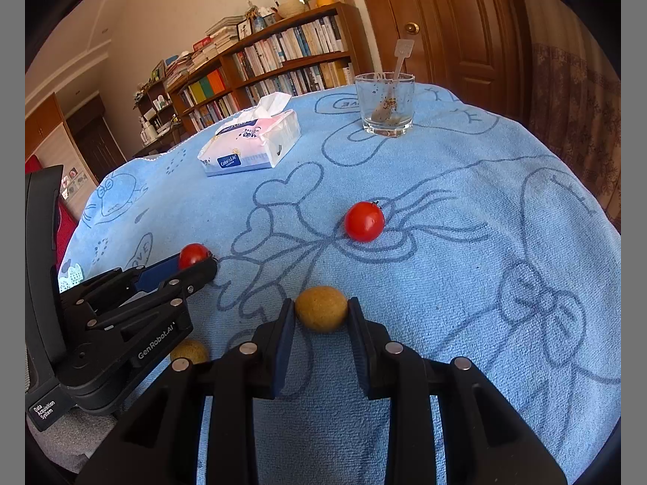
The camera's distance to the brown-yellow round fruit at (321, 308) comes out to 11.0 centimeters.
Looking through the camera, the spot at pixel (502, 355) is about 8.3 centimeters away.
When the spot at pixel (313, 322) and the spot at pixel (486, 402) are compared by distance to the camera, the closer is the spot at pixel (486, 402).
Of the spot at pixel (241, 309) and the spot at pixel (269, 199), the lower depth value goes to the spot at pixel (241, 309).
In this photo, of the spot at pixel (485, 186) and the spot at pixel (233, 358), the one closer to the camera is the spot at pixel (233, 358).
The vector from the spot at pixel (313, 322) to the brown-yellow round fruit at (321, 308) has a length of 0.9 centimeters.
